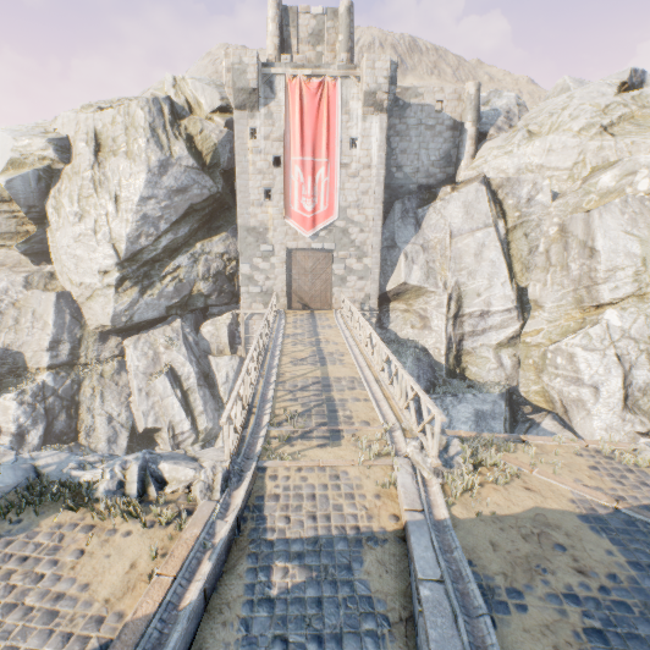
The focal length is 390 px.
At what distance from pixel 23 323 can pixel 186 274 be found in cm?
1073

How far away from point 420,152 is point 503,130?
5.65 m

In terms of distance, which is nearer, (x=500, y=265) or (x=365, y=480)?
(x=365, y=480)

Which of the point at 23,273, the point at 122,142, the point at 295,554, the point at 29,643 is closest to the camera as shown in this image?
the point at 29,643

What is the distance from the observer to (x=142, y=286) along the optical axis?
24.7m

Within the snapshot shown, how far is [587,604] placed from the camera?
5.27 metres

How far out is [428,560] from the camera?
18.8ft

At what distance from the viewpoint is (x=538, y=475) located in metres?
8.14

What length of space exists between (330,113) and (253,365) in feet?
58.3

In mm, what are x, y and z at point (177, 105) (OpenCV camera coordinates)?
(-9823, -14559, 26208)

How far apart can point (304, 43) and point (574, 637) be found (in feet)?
107

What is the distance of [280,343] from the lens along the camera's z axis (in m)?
17.2

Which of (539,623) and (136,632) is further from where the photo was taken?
(539,623)

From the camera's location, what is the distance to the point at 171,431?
23535 mm

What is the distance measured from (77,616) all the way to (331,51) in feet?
105

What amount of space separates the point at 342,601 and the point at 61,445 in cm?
2200

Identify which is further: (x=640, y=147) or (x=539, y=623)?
(x=640, y=147)

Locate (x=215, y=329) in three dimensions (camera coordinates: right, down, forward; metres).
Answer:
(-7.50, 0.32, 26.55)

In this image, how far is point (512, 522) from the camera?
6.79 metres

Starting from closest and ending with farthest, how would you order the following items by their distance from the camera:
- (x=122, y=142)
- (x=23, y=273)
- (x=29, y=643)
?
(x=29, y=643) → (x=122, y=142) → (x=23, y=273)

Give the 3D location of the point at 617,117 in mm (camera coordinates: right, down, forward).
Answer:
(17042, -12044, 23625)

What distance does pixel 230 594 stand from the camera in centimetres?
570

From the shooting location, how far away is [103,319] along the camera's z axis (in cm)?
2444
